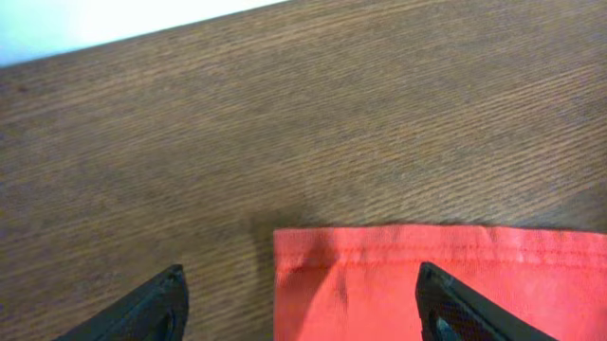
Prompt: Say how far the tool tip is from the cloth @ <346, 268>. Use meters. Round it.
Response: 0.04 meters.

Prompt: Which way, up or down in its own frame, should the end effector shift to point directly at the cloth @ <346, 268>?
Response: Down.

